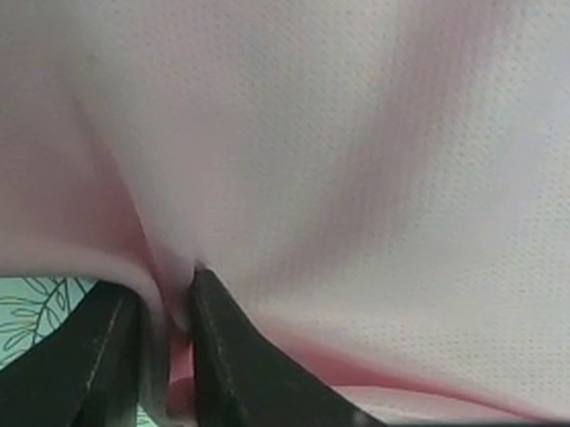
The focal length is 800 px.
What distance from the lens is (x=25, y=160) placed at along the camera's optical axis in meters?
0.129

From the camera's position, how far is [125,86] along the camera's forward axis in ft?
0.397

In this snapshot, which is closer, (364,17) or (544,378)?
(364,17)

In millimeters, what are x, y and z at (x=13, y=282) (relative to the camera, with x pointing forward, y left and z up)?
(147, 51, -13)

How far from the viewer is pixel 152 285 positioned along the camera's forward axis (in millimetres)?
142

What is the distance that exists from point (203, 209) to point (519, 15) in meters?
0.058

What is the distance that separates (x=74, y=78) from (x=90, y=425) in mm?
60

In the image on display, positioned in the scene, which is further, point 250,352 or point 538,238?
point 538,238

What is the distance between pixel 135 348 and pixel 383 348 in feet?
0.185

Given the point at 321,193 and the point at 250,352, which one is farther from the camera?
the point at 321,193

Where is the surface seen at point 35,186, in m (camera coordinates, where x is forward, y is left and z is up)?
(0.133, 0.043, 0.004)

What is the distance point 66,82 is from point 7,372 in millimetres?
49

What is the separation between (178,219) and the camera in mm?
137

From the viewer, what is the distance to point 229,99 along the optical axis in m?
0.126

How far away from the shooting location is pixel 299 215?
0.142 meters

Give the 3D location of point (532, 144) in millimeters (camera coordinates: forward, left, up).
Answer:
(137, -40, 11)

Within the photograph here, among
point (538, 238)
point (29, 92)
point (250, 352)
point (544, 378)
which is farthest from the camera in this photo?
point (544, 378)

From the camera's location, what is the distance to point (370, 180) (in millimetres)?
138

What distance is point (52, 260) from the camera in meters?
0.139

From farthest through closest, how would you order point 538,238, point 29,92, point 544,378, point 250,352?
point 544,378
point 538,238
point 29,92
point 250,352

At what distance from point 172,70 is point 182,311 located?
48 mm

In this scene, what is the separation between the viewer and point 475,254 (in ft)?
0.494

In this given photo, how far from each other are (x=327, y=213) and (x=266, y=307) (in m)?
0.025
